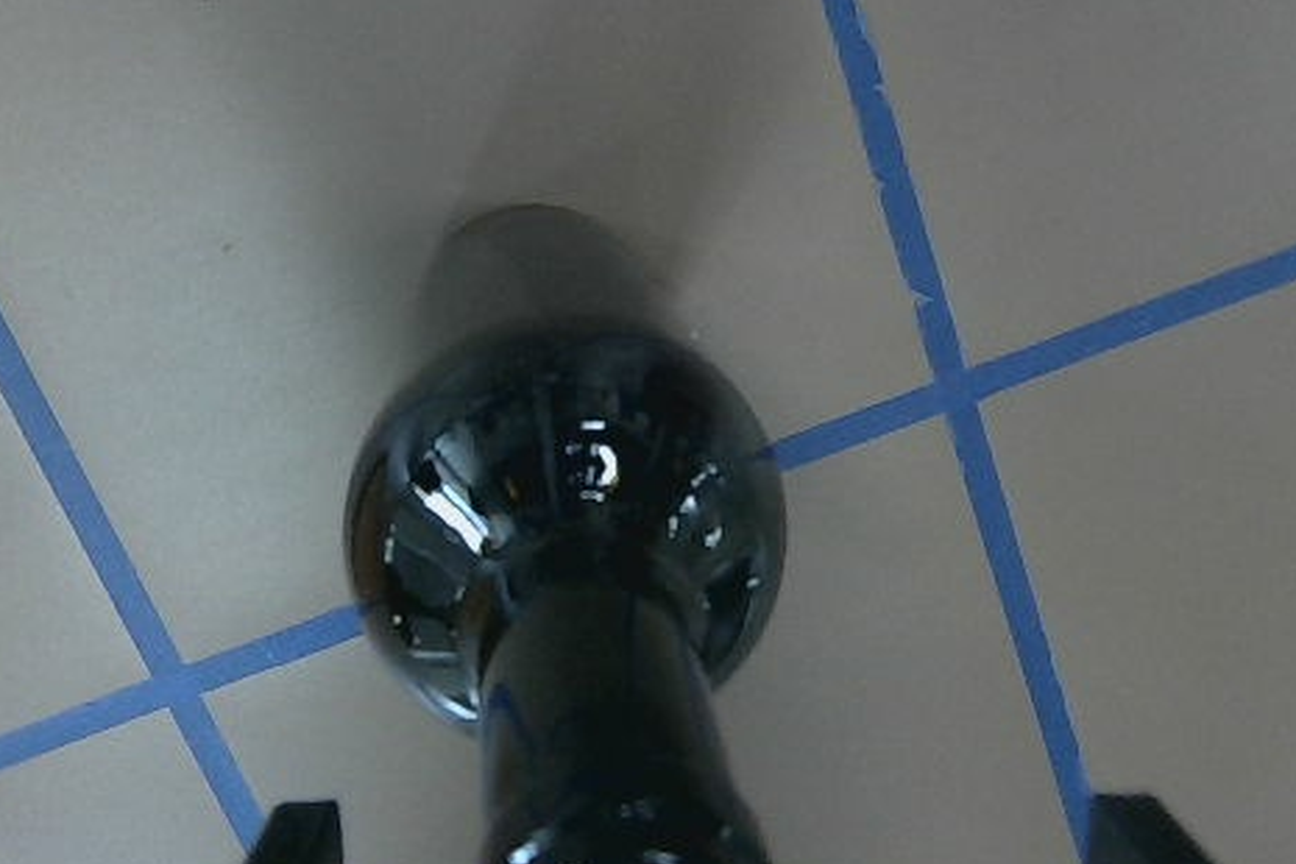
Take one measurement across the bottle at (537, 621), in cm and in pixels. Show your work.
Actual size ≈ 6.3 cm
Opposite edges: (367, 624), (765, 619)
Apparent size = √((765 − 367)² + (624 − 619)²) = 398 px
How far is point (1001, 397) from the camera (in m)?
0.371
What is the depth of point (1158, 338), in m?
0.370
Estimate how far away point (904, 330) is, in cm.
36.3
